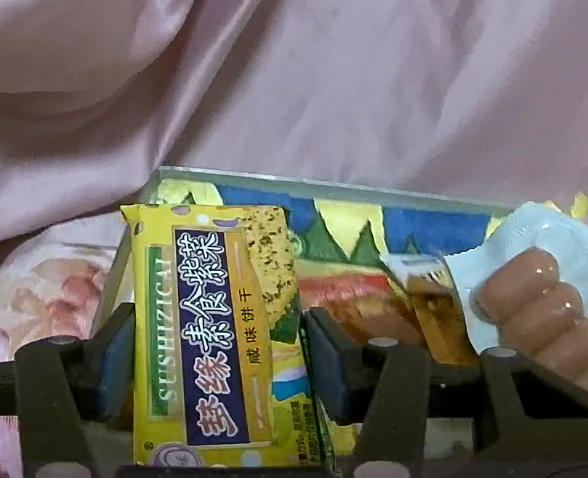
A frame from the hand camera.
From the viewpoint of this photo, the point at <408, 234> is 41.6 cm away.
The distance between the lens and the point at <212, 147> is 48.3 cm.
From where the picture was taken, the point at <160, 451> is about 11.8 cm away.
The point at <204, 315> is farther from the camera than the point at <41, 371> by 5.7 cm.
Measured from the camera, the point at <28, 313> is 25.7 cm away.
Looking through the camera, the point at <491, 367> is about 9.4 cm away.
